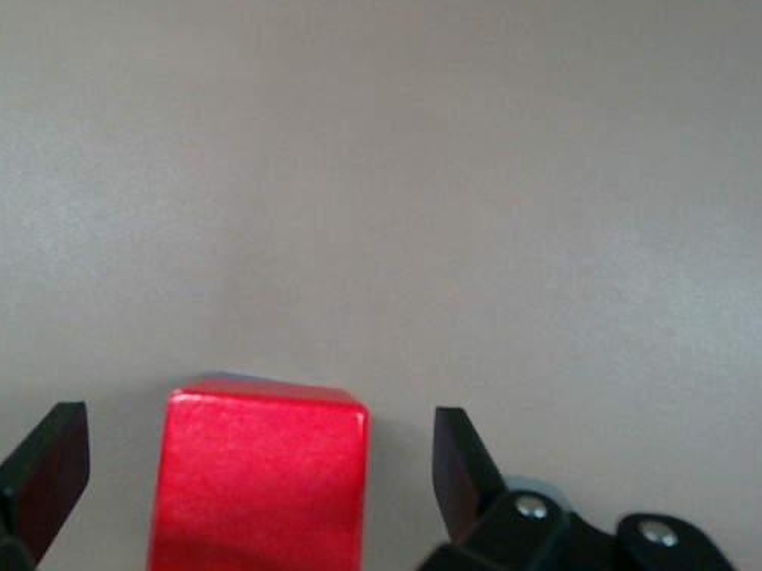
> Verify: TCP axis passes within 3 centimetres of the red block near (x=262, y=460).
yes
